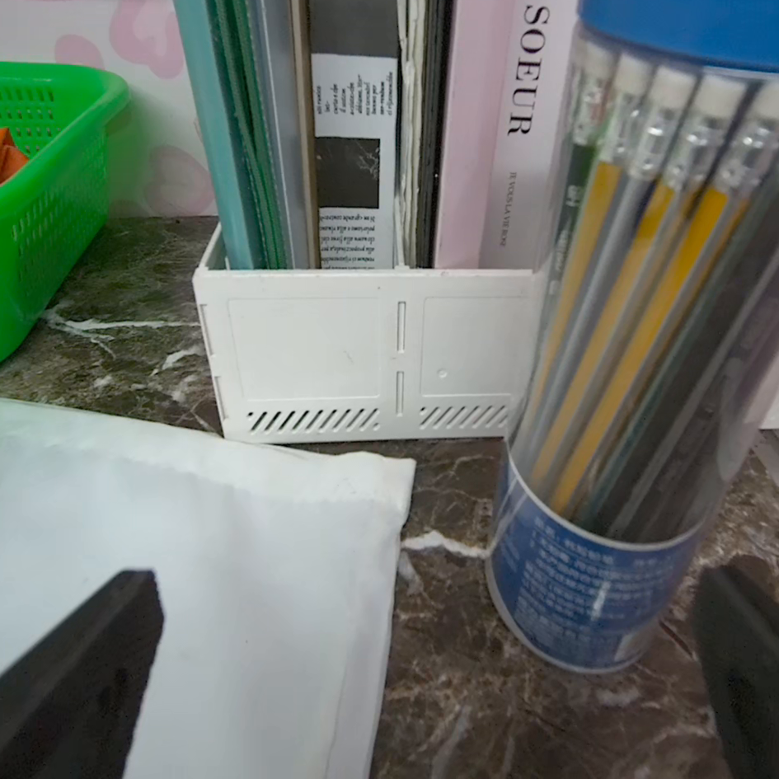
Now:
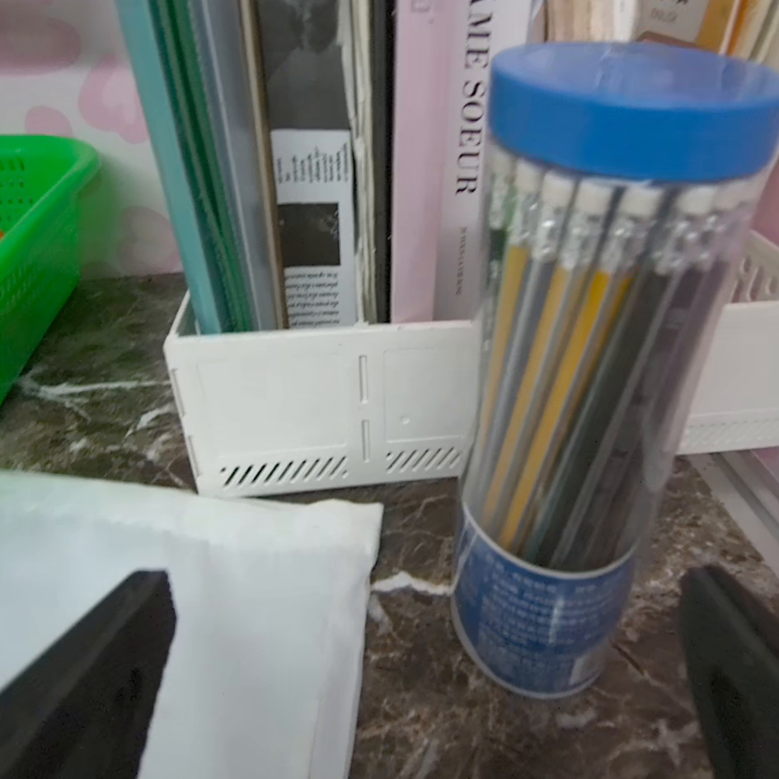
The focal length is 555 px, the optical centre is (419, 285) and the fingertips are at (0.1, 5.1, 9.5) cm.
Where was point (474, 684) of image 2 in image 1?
[509, 652]
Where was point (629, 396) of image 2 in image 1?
[727, 346]
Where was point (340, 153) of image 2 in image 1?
[384, 83]
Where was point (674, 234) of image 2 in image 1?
out of view
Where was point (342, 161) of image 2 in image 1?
[386, 93]
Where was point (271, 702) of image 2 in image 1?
[294, 656]
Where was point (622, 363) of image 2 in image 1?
[725, 307]
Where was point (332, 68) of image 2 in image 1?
out of view
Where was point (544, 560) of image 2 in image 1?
[602, 528]
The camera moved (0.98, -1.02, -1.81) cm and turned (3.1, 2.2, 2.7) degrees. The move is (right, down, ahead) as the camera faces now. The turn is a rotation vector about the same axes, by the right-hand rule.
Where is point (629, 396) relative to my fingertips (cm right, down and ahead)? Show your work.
In image 1: (727, 346)
Lens distortion: small
Without the rotation = (727, 346) rotated by (-3.1, -2.2, -2.7) degrees = (705, 361)
Shift in x = 705 − 629 = 76 px
Pixels from centre = 705 − 419 = 286 px
Depth = (focal length × move right − pixels from centre × move ahead) ÷ shift = (555 × 0.98 − 286 × (-1.81)) ÷ 76 = (543.9 − (-517.66)) ÷ 76 = 1061.56 ÷ 76 = 14.0 cm
Right of the camera ≈ 5.3 cm
Down from the camera ≈ 2.6 cm
Offset = (right, down, depth) − fingertips = (5.3, 2.6, 14.0) − (0.1, 5.1, 9.5) = (5.2, -2.5, 4.5) cm
Between the fingers? no
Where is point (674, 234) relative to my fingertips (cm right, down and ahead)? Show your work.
In image 1: out of view, so can't triangulate
Depth ≈ 11.7 cm
Right of the camera = (x − centre x) × depth ÷ focal length = (674 − 419) × 11.7 ÷ 555 = 5.4 cm
Down from the camera = (y − centre y) × depth ÷ focal length = (234 − 285) × 11.7 ÷ 555 = -1.1 cm
Offset = (right, down, depth) − fingertips = (5.4, -1.1, 11.7) − (0.1, 5.1, 9.5) = (5.3, -6.2, 2.2) cm
Between the fingers? no
